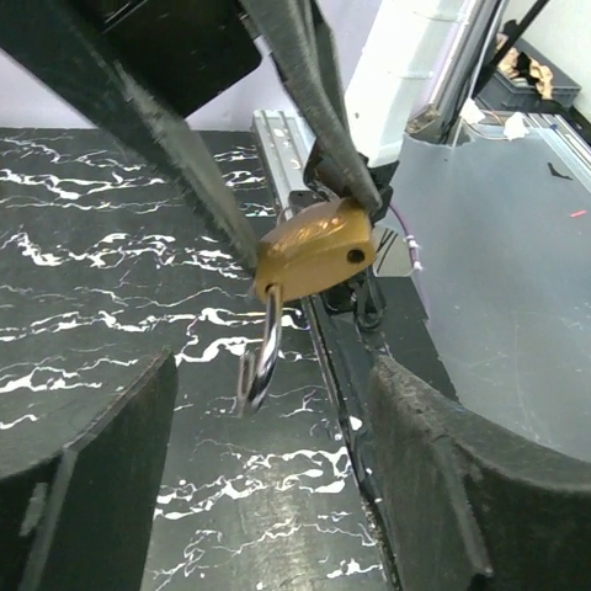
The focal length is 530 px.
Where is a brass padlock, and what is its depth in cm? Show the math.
Location: (318, 249)
Opposite edges: (255, 276), (369, 224)
Apparent size = √((369 − 255)² + (276 − 224)²) = 125 px
True size ≈ 3.7 cm
Distance = focal length × true size ÷ apparent size = 530 × 3.7 ÷ 125 = 15.7 cm
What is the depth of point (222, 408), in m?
0.480
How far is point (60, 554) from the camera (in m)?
0.072
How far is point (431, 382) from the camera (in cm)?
53.4
